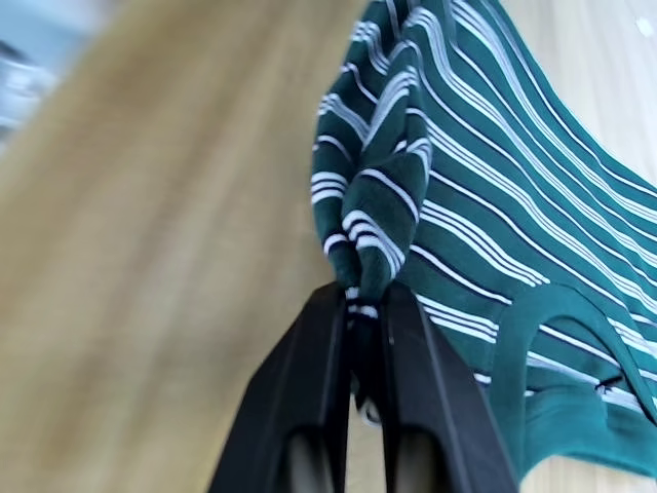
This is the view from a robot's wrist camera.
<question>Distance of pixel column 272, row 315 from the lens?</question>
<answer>I'd say 4.6in.</answer>
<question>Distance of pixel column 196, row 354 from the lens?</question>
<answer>I'd say 4.1in.</answer>
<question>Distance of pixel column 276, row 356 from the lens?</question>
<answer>I'd say 2.6in.</answer>
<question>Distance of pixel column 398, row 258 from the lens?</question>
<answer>I'd say 3.5in.</answer>
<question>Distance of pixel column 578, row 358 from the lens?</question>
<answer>I'd say 6.7in.</answer>
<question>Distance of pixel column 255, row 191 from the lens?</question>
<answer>I'd say 4.9in.</answer>
